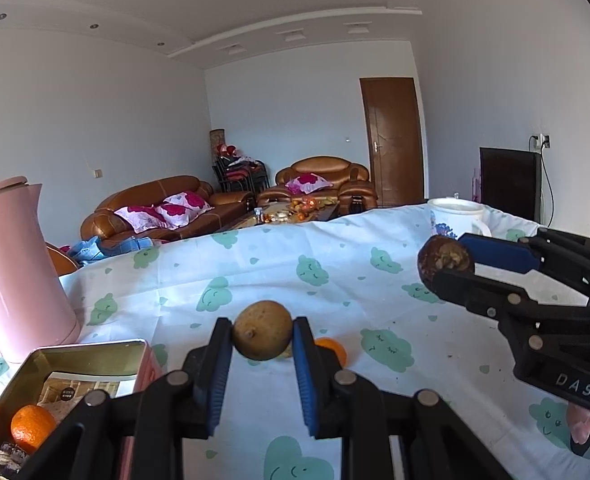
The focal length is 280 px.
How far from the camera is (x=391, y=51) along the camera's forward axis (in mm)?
3465

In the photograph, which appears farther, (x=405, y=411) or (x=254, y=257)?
(x=254, y=257)

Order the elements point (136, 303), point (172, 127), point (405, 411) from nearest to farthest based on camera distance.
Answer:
point (405, 411)
point (136, 303)
point (172, 127)

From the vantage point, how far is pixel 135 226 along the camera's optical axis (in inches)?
82.57

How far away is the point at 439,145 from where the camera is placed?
10.879 feet

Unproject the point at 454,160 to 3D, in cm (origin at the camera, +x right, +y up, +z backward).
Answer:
(200.9, 99.6, -293.4)

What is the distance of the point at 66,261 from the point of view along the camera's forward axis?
0.902 meters

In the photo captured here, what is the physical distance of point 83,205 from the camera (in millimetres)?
2088

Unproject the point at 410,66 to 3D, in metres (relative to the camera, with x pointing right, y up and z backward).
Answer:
(1.914, 2.755, -3.490)

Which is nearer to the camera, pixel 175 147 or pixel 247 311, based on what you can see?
pixel 247 311

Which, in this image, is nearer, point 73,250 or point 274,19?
point 73,250

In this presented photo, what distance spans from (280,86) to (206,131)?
57.09 inches

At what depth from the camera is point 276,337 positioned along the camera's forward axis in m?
0.105

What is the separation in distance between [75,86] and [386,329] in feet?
10.611

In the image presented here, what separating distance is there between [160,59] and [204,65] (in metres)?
1.018

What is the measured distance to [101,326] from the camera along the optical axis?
0.286 m

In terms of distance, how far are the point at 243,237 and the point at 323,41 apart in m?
4.460

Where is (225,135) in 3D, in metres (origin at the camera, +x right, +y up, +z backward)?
(-1.153, 1.809, -4.395)

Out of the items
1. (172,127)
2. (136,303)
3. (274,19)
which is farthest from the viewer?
(172,127)

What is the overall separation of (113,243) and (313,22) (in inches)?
141.56

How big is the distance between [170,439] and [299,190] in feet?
11.402

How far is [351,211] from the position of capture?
321.5 cm

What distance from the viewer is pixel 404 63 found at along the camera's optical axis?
349.4cm
